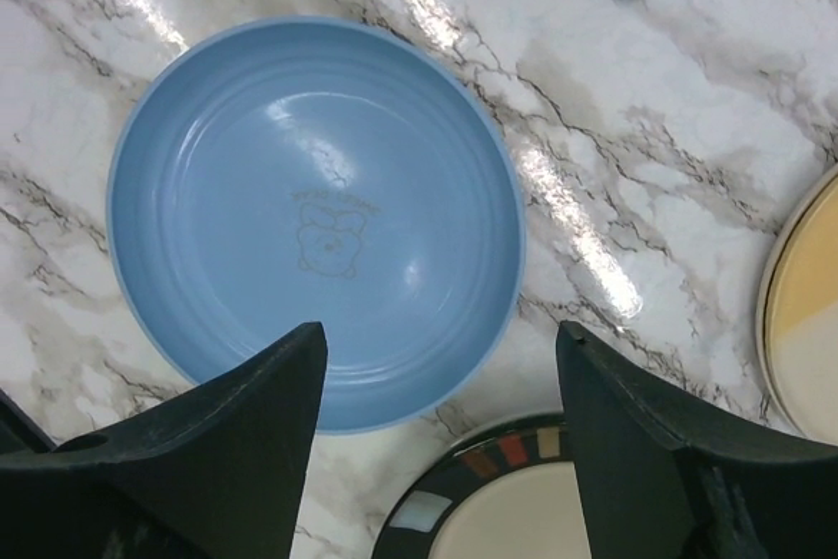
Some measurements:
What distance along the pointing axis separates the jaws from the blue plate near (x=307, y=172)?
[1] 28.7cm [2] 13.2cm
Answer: 2
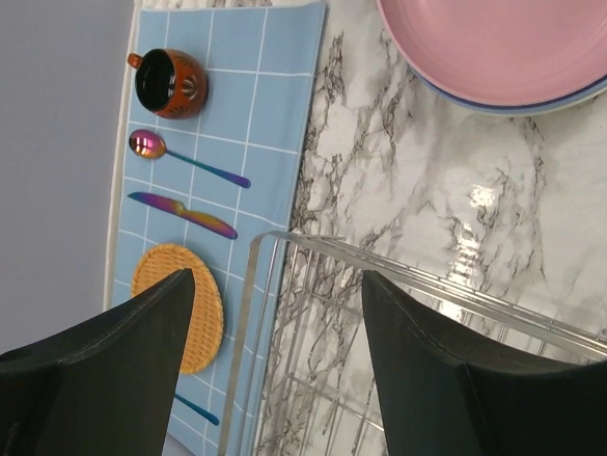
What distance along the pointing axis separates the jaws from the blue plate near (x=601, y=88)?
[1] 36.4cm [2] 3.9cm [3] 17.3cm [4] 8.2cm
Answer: 3
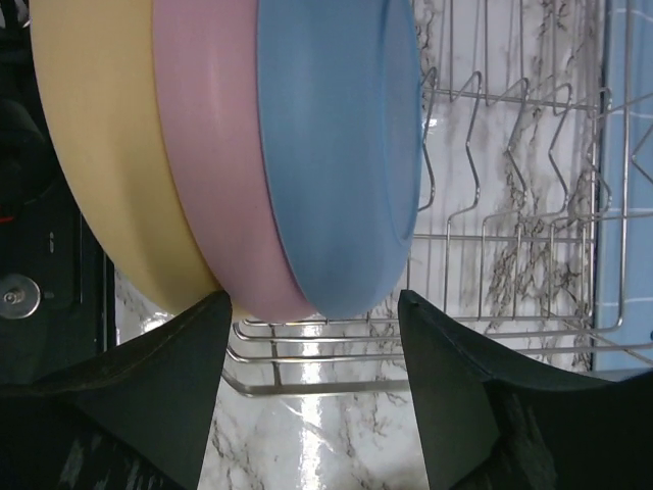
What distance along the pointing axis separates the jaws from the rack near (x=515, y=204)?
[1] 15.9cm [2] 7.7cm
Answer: 1
